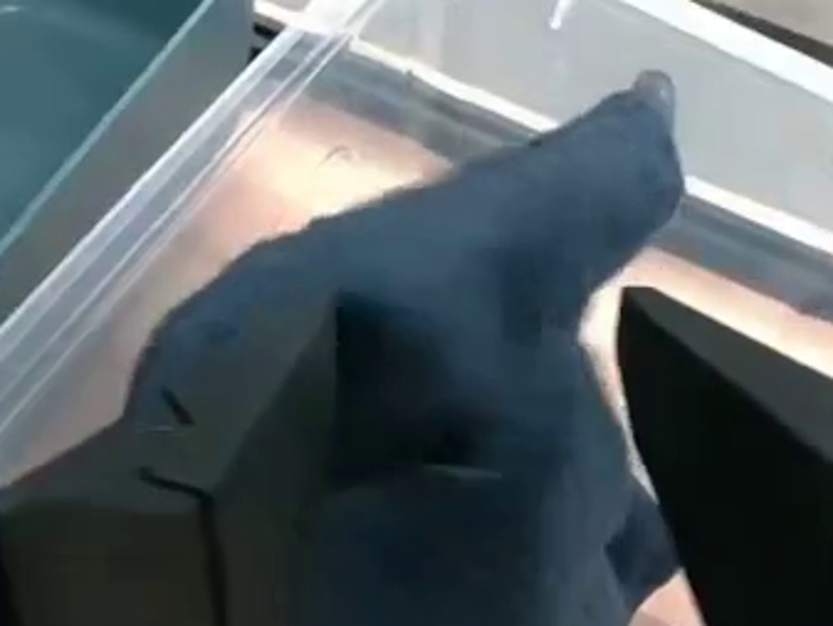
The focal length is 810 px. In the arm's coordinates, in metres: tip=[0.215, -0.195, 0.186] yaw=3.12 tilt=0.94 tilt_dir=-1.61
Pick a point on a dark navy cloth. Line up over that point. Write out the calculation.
Dark navy cloth: at (473, 374)
Where the gripper would land: (496, 337)
Offset right in the image ≈ -0.005 m
Offset up in the image ≈ -0.008 m
Image right, in the arm's axes = (cos(yaw), sin(yaw)) = (cos(3.12), sin(3.12)) = (-1.000, 0.022)
Image up, in the arm's axes = (-sin(yaw), cos(yaw)) = (-0.022, -1.000)
Move = offset right × image right + offset up × image up = -0.005 × (-1.000, 0.022) + (-0.008) × (-0.022, -1.000) = (0.005, 0.008) m
New position = tip + move = (0.215, -0.195) + (0.005, 0.008) = (0.220, -0.187) m
Distance to move = √(0.005² + 0.008²) = 0.009 m
Lined up before the move (within 0.02 m)? 0.009 < 0.02, so yes
